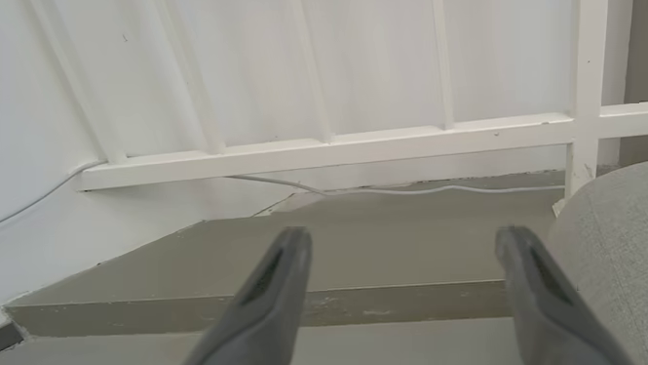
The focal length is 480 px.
distance camera the point at <177, 228>
Measure in mm. No need to be exact. 1038 mm
Tell me the distance from the camera to the point at <66, 86>. Measure in mm. No need to be exact. 864 mm
How far away from the viewer does the point at <150, 131> sit? Measure in mm. No need to be exact. 954 mm
The point at <535, 126> is how far from the camera? Measure in mm. No need to be exact. 679 mm
